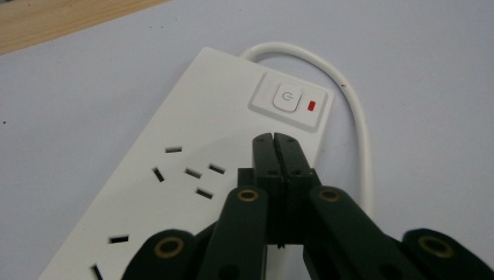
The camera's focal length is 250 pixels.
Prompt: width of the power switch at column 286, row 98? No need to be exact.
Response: 13 mm

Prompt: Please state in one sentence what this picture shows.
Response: A dark robotic gripper is positioned above a power strip with slotted sockets, which rests on a pale surface.

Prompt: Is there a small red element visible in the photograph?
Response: Yes, there is.

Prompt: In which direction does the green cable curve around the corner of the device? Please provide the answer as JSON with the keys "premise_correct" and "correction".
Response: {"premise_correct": false, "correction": "The cable is white, not green; it curves around the upper right of the device."}

